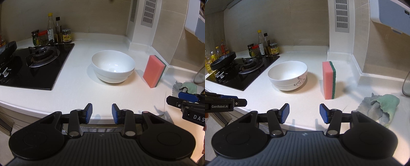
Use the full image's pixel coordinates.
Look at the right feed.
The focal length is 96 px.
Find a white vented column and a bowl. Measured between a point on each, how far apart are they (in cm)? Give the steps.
White vented column: at (341, 33), depth ≈ 48.0 cm
Bowl: at (288, 75), depth ≈ 45.3 cm
Gap in the image plane ≈ 38.7 cm
Depth gap = 48.0 − 45.3 = 2.7 cm
Total distance = √(gap in the image plane² + depth gap²) = √(38.7² + 2.7²) = 38.8 cm
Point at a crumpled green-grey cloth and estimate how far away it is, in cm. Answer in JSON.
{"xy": [380, 108], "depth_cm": 23.2}
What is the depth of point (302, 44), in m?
0.725
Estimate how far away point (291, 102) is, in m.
0.337
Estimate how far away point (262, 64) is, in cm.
61.0
